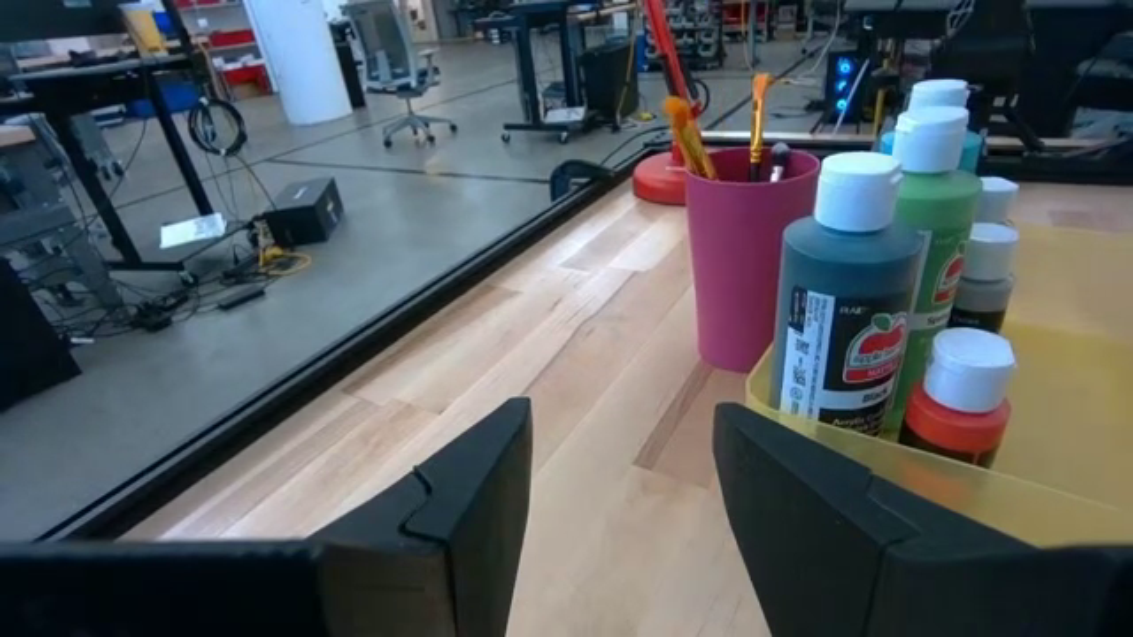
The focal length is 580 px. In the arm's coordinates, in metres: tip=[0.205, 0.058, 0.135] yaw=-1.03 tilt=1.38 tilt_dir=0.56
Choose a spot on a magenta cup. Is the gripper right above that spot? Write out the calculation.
Magenta cup: at (753, 257)
Where the gripper would land: below the image
Gap right in the image ≈ 0.083 m
Gap up in the image ≈ 0.216 m
Image right, in the arm's axes = (cos(yaw), sin(yaw)) = (cos(-1.03), sin(-1.03)) = (0.515, -0.857)
Image up, in the arm's axes = (-sin(yaw), cos(yaw)) = (0.857, 0.515)
Move = gap right × image right + gap up × image up = 0.083 × (0.515, -0.857) + 0.216 × (0.857, 0.515) = (0.228, 0.040) m
Target = tip + move = (0.205, 0.058) + (0.228, 0.040) = (0.433, 0.098) m
Length of the move = √(0.228² + 0.040²) = 0.231 m
Lined up (within 0.02 m)? 0.231 ≥ 0.02, so no
